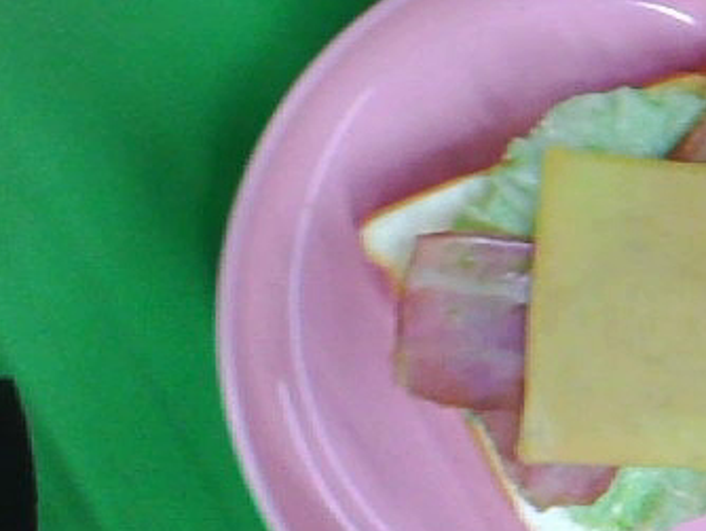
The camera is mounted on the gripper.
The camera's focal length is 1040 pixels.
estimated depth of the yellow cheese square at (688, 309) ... 26.7cm
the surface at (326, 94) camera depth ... 27.0cm
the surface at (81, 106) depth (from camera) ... 28.8cm
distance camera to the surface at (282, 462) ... 27.9cm
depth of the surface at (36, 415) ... 29.7cm
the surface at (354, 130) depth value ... 28.3cm
